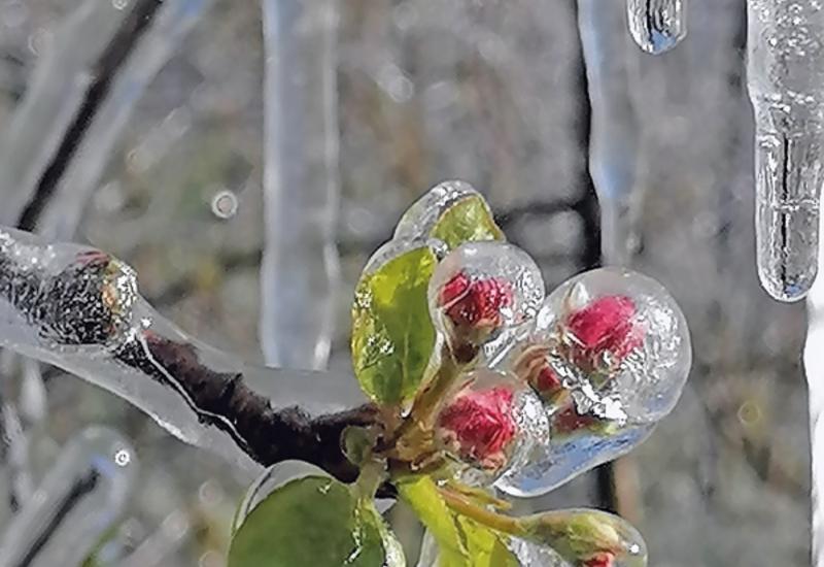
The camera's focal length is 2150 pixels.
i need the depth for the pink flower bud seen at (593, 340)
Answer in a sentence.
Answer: The pink flower bud seen at (593, 340) appears at a camera distance of 19.9 cm.
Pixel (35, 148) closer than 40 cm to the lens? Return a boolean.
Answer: True
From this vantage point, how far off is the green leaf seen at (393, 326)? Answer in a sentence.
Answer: The distance from the camera to the green leaf seen at (393, 326) is 21.4 cm.
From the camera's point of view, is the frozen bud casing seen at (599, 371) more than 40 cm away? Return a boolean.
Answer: False
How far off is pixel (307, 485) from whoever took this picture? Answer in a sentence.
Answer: The photo places pixel (307, 485) at a depth of 20.0 cm.
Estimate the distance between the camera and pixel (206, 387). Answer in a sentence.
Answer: From the look of it, pixel (206, 387) is 20.2 cm from the camera.
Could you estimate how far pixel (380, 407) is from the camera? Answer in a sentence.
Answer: In this image, the depth of pixel (380, 407) is roughly 20.7 cm.
